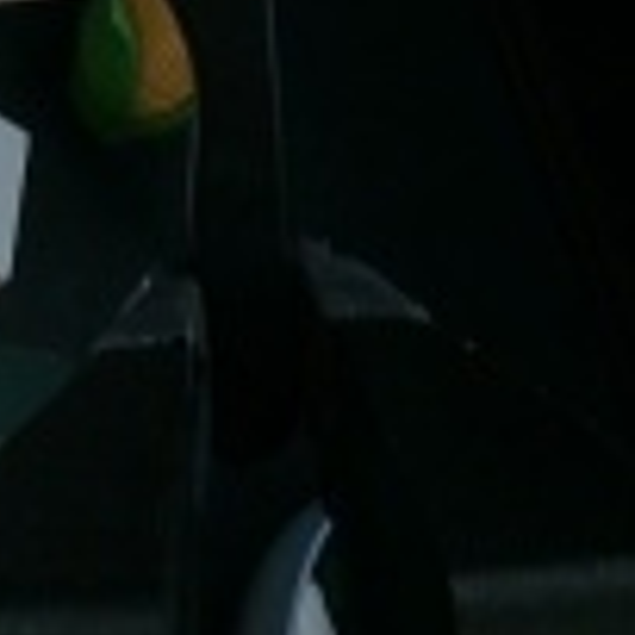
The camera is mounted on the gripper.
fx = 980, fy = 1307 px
deeper object, the spot at pixel 526,631 vs the spot at pixel 507,102 - the spot at pixel 507,102
how much farther the spot at pixel 463,227 is than the spot at pixel 301,301 - 15.0 inches
foreground pick, the spot at pixel 594,382 vs the spot at pixel 15,295 - the spot at pixel 15,295
the spot at pixel 221,582 depth value - 13.8 inches
